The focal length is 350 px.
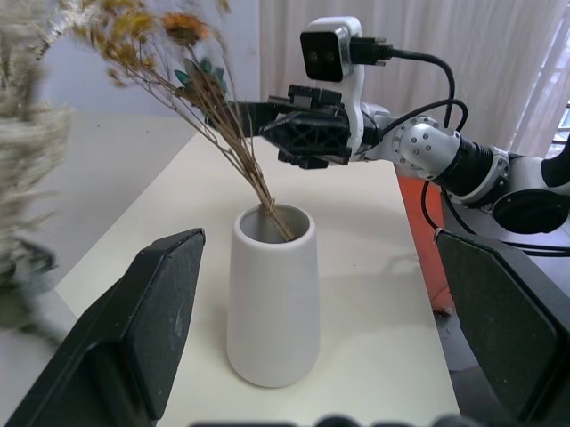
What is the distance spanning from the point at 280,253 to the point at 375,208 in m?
0.305

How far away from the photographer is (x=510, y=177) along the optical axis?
0.347 m

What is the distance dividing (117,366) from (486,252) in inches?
3.11

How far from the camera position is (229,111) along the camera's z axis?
21.5 cm

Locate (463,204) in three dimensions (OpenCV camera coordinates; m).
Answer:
(0.191, -0.013, 0.373)

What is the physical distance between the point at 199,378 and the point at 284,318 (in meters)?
0.095

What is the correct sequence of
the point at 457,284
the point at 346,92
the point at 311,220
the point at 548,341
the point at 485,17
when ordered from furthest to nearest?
the point at 485,17, the point at 346,92, the point at 311,220, the point at 457,284, the point at 548,341

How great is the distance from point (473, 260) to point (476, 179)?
0.310 meters

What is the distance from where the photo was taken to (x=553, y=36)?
1057 millimetres

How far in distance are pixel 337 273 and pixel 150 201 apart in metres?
0.281

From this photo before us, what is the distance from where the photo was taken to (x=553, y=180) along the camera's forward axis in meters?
0.320

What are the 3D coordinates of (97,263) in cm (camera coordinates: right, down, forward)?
(-20.7, 5.3, 38.4)

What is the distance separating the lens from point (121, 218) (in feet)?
1.499

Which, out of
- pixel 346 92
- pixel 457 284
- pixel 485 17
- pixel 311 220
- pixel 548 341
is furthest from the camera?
pixel 485 17

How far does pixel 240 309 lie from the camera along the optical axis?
249mm

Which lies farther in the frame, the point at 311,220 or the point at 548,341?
the point at 311,220

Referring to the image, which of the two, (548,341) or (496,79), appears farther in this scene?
(496,79)

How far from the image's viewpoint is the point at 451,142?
343 millimetres

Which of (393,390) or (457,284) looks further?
(393,390)

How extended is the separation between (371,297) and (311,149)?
0.169 metres

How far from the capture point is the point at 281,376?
27.4 centimetres

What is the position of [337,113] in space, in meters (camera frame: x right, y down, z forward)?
(0.046, -0.089, 0.305)

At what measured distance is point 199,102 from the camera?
21.8 cm
